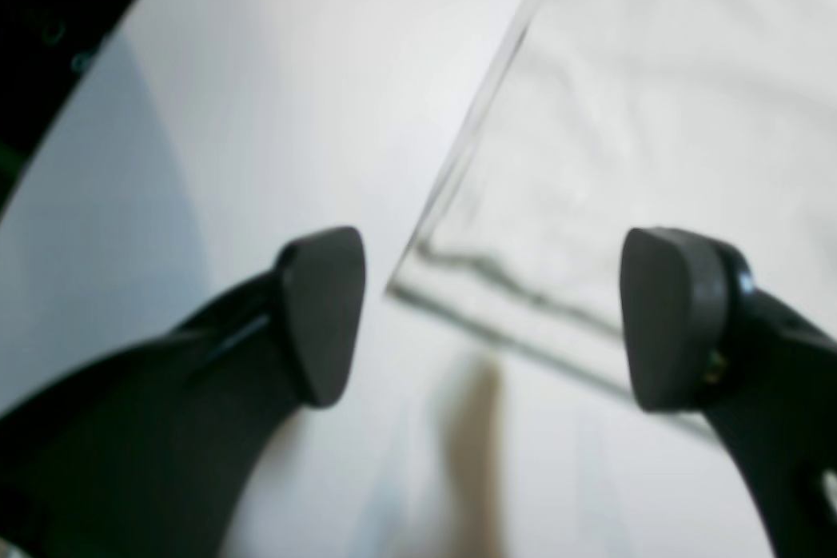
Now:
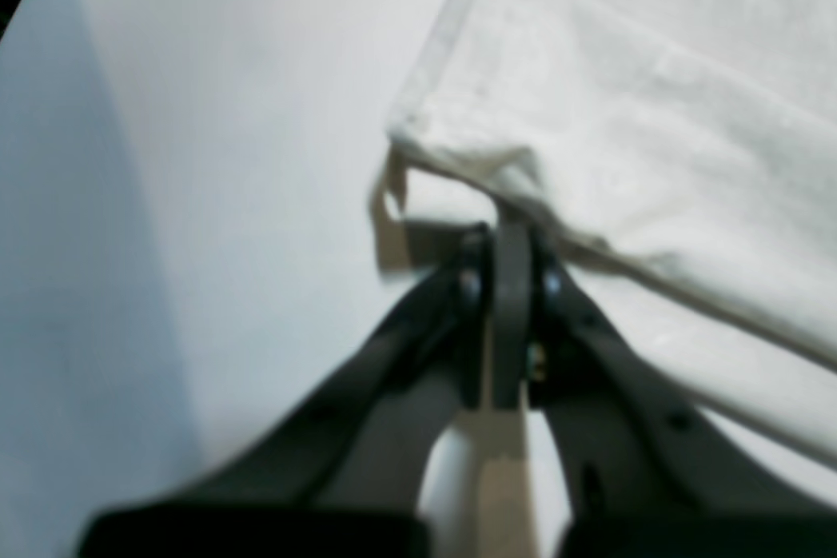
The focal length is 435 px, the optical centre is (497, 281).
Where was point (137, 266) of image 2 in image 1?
[191, 286]
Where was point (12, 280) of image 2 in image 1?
[95, 292]
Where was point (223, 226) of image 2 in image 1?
[255, 261]
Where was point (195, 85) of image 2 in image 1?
[240, 167]
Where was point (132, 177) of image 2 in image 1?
[191, 226]
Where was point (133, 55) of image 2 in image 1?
[197, 144]
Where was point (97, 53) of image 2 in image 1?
[171, 140]
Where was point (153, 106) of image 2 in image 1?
[209, 179]
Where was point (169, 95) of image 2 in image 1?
[221, 173]
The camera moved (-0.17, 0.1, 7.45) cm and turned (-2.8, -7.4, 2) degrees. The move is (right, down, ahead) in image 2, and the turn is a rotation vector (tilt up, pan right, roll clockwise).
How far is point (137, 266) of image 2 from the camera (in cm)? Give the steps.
Match in image 1: (191, 286)
Lens distortion: small
Corrected for the turn = (191, 286) rotated by (2.8, 7.4, -2) degrees = (268, 274)
Disparity in x = 268 - 137 = 131 px
Pixels from centre = 268 - 497 = -229 px
Depth = (focal length * move right - pixels from centre * move ahead) / disparity = (435 * (-0.17) - (-229) * 7.45) / 131 = (-73.95 - (-1706.05)) / 131 = 1632.1 / 131 = 12.5 cm
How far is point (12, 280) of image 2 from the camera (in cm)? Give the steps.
Match in image 1: (95, 292)
Lens distortion: too large to triangulate
Depth by eye ≈ 12.3 cm
